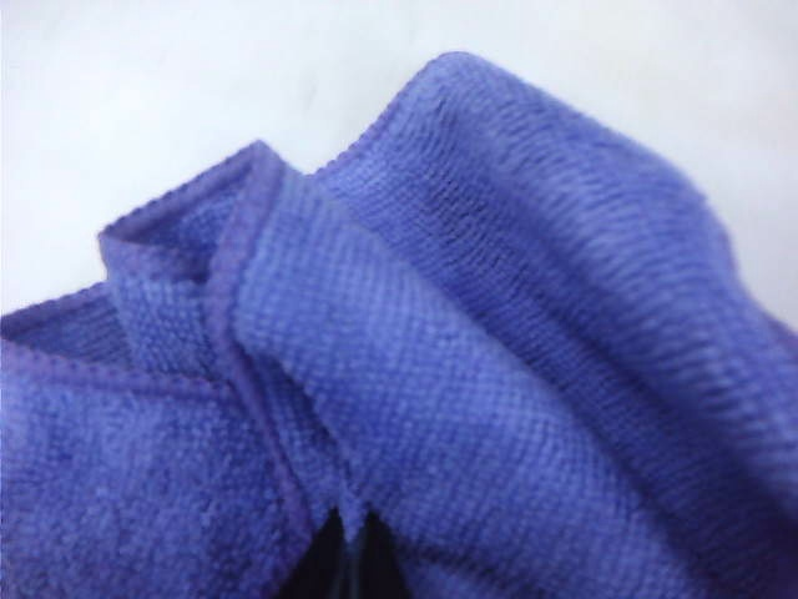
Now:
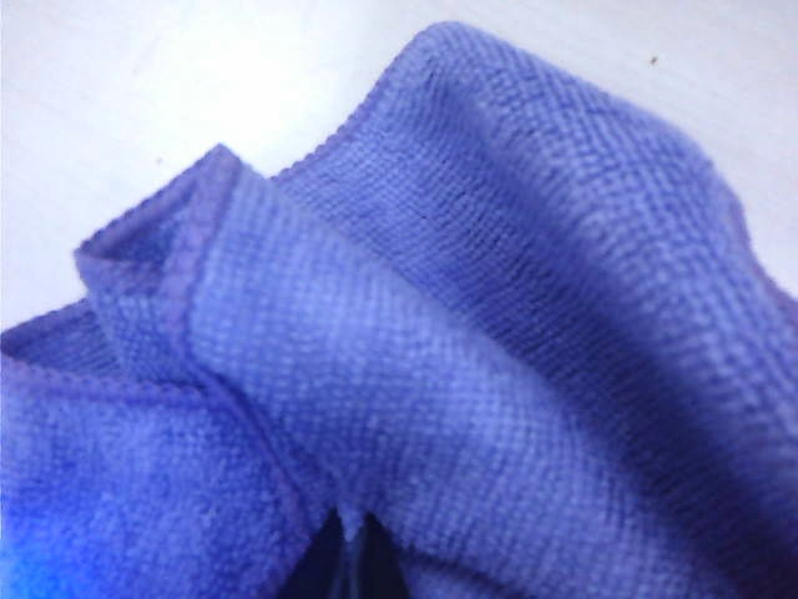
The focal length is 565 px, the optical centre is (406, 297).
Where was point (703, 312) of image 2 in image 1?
moved
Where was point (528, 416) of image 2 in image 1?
moved
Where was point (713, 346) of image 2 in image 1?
moved
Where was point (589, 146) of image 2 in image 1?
moved
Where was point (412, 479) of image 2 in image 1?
moved
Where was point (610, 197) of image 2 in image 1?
moved
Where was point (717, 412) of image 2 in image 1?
moved
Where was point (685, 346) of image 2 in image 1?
moved
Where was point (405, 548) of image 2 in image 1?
moved
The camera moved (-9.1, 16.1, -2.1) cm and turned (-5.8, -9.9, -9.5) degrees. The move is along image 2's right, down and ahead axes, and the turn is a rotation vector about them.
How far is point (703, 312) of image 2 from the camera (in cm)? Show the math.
Match in image 1: it moved, so can't triangulate
Depth by eye ≈ 8.3 cm
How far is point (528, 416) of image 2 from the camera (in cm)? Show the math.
Match in image 1: it moved, so can't triangulate
Depth by eye ≈ 9.2 cm
